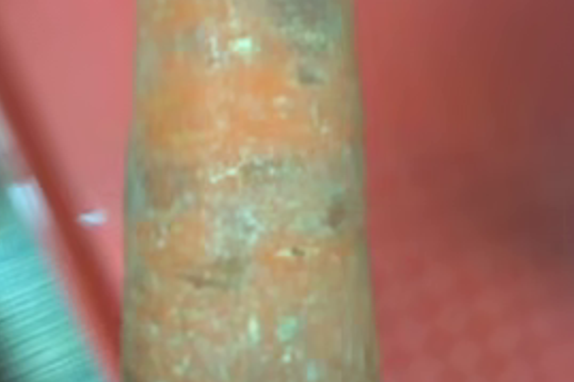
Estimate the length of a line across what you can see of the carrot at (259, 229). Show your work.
True size ≈ 2.9 cm
Opposite edges: (126, 229), (363, 229)
Size in pixels = 363 − 126 = 237 px
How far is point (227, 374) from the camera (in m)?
0.075
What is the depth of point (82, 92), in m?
0.247
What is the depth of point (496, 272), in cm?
27.4
